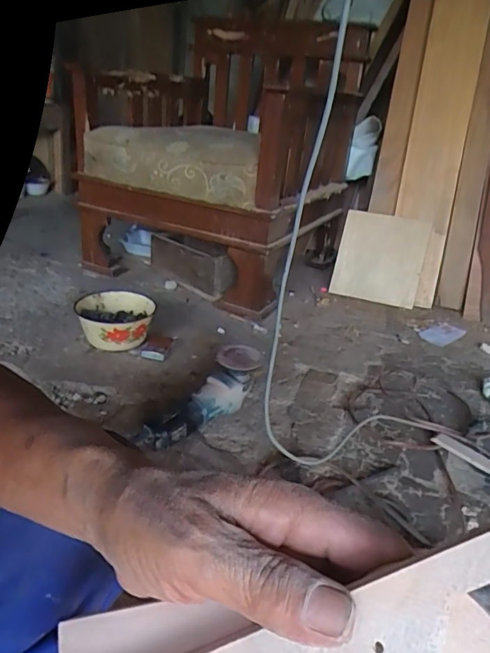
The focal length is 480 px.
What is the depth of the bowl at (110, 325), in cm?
116.1
